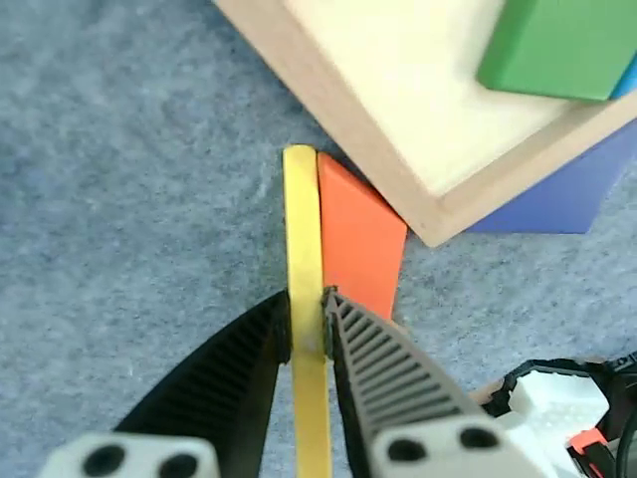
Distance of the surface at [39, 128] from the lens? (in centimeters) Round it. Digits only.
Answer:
10
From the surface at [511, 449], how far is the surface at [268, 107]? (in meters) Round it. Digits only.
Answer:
0.09
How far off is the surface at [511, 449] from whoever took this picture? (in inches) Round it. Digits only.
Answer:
3
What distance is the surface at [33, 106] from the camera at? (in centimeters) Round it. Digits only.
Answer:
10
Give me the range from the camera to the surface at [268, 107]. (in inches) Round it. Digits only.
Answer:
4
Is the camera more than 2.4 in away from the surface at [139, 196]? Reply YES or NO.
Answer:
YES
